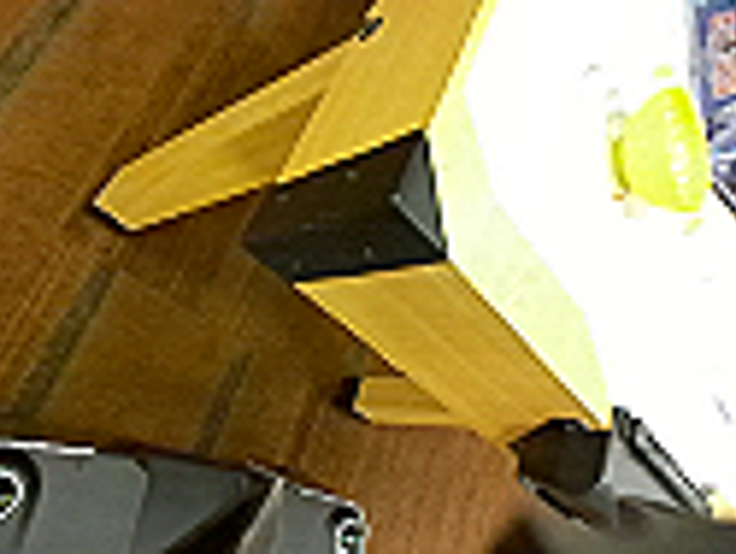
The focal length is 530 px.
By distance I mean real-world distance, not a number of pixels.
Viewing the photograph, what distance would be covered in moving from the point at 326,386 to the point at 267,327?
0.213 metres

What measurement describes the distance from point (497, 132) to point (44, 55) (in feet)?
2.856

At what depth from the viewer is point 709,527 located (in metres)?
0.098

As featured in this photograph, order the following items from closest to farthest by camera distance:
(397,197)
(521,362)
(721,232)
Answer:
(397,197) < (521,362) < (721,232)

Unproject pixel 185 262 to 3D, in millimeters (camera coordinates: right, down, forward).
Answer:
(-356, -29, 1032)

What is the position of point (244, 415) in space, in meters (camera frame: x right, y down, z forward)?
(-0.254, 0.284, 1.090)

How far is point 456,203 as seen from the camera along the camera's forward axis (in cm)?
29.9

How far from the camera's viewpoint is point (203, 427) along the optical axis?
3.358 feet

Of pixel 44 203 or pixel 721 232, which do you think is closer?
pixel 721 232

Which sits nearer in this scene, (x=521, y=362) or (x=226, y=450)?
(x=521, y=362)

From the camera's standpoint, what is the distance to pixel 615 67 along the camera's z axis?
551mm

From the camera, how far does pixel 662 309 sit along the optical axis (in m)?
0.575

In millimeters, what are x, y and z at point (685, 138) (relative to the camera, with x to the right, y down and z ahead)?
(317, -138, 542)

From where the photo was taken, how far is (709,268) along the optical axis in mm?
723

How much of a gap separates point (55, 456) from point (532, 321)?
1.856 feet

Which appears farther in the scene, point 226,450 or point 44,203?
point 226,450

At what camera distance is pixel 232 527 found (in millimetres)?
99

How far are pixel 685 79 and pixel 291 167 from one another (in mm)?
617

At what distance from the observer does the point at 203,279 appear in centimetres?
105.4

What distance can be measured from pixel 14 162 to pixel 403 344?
0.776m

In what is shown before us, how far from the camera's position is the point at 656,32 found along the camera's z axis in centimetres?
65.8

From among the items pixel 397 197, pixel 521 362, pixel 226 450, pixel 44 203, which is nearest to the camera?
pixel 397 197

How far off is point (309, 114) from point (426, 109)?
0.235 metres
